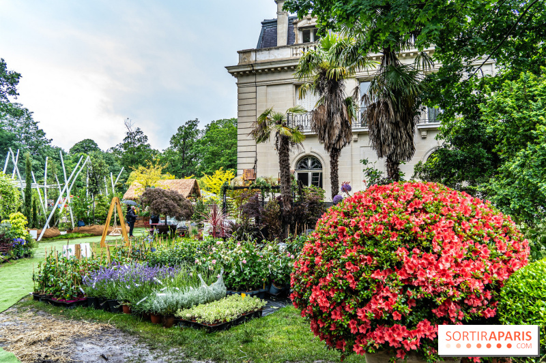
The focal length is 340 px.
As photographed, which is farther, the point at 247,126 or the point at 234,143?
the point at 234,143

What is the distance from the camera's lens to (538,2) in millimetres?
7184

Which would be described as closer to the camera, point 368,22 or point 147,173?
point 368,22

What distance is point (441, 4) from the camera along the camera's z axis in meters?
5.71

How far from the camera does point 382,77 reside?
31.6ft

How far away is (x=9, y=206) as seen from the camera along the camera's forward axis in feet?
47.3

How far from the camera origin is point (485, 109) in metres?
8.31

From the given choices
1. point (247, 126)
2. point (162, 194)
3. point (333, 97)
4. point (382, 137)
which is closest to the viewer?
point (382, 137)

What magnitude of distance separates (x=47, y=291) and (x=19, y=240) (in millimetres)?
6789

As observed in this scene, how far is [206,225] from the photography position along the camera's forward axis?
1259 centimetres

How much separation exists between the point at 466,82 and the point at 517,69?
3.64 ft

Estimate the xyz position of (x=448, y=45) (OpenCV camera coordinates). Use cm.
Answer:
(405, -314, 784)

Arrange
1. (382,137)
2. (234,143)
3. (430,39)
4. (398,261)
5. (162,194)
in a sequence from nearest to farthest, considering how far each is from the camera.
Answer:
(398,261), (430,39), (382,137), (162,194), (234,143)

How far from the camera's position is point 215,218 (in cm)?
1067

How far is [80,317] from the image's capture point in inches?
228

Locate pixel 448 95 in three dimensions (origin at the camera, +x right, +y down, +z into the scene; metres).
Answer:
(4.53, -2.22, 8.75)

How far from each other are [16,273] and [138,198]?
18.0 m

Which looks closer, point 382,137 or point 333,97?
point 382,137

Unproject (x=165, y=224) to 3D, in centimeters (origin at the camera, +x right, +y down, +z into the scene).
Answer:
(-548, 219, 1728)

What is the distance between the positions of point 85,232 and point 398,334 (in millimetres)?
20125

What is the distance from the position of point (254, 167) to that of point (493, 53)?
1432cm

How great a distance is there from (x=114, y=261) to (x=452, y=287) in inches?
264

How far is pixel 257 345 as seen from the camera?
444cm
